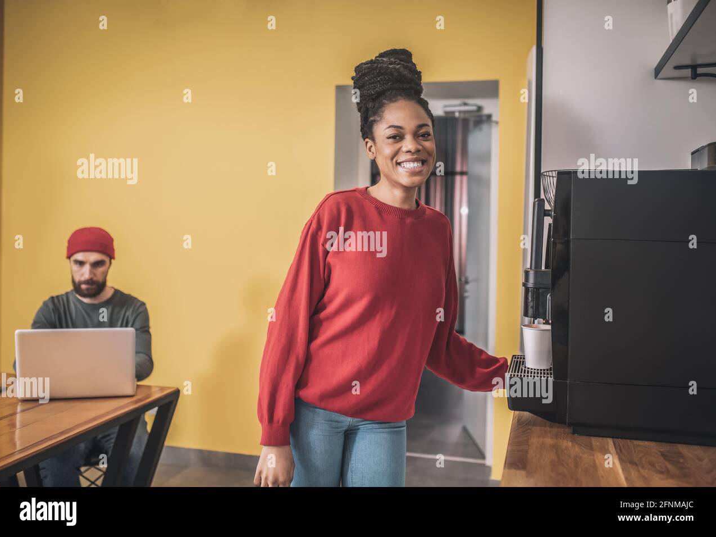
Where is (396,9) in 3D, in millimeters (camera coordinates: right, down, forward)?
(177, -1203, 2497)

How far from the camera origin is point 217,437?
2783 mm

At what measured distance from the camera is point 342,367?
114 centimetres

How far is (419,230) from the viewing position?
1.22 metres

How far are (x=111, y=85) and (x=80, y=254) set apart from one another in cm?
104

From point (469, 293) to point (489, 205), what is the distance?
628 millimetres

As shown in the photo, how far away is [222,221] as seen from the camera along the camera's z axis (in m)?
2.75

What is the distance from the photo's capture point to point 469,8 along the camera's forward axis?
2.43m

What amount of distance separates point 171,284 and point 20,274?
97 centimetres

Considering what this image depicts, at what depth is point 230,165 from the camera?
107 inches

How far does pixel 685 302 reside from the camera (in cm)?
89

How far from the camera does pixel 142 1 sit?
2817 millimetres

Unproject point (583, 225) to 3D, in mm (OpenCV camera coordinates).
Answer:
(384, -73, 918)

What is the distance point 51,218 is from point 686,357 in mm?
3134

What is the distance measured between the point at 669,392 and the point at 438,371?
0.53 meters

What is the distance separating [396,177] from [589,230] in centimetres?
45

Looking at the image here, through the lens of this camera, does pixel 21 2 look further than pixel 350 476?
Yes

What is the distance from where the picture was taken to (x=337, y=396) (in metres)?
1.14

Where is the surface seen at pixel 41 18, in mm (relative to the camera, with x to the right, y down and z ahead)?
(-1763, -1389, 2989)

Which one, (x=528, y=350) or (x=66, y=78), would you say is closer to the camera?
(x=528, y=350)
